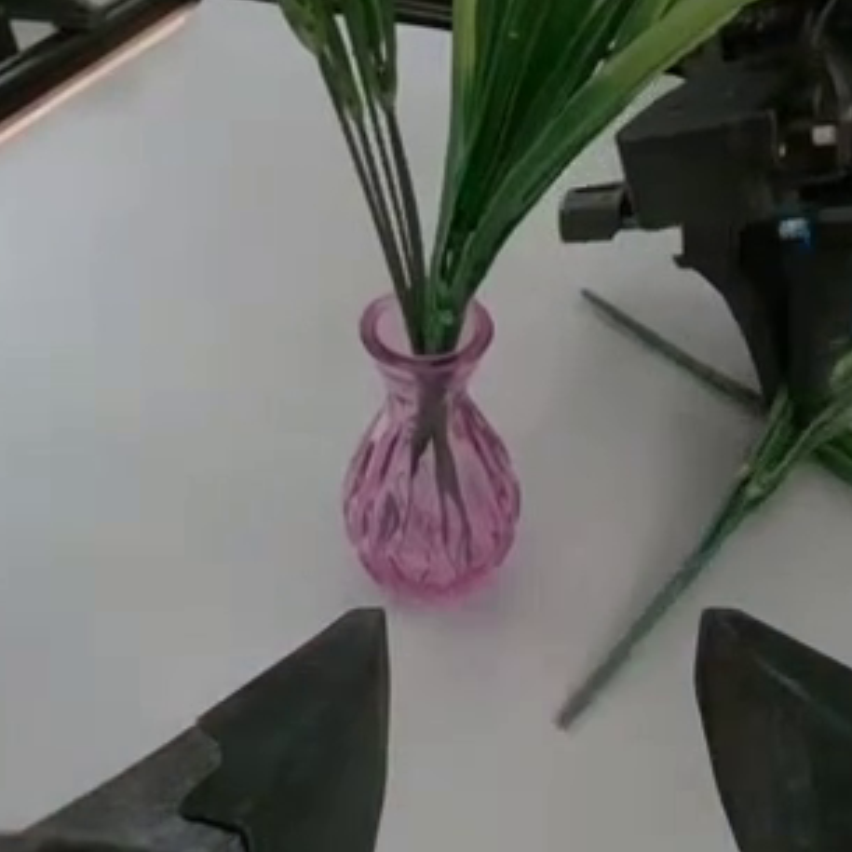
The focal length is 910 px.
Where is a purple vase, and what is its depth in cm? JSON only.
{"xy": [431, 498], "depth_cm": 28.5}
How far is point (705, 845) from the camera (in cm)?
27.2
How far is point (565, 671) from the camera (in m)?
0.31
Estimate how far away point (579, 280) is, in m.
0.45
